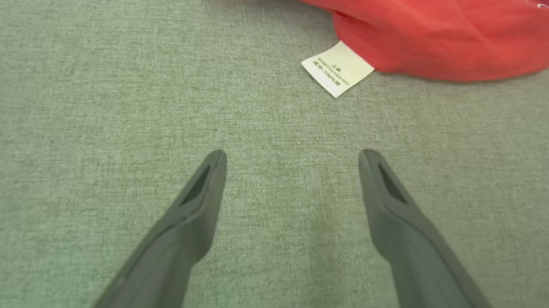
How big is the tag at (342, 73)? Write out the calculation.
True size: about 2.6 cm
Endpoints: (323, 52), (354, 85)
Size in the image = sqrt((354 - 323)^2 + (85 - 52)^2) = 45 px
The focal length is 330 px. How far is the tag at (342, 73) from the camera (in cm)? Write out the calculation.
Distance from the camera = focal length * true size / size in the image = 330 * 2.6 / 45 = 19.1 cm
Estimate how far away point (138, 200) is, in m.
0.124
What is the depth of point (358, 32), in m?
0.174
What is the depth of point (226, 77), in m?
0.160
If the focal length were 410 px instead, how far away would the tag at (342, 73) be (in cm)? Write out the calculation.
Distance from the camera = focal length * true size / size in the image = 410 * 2.6 / 45 = 23.7 cm
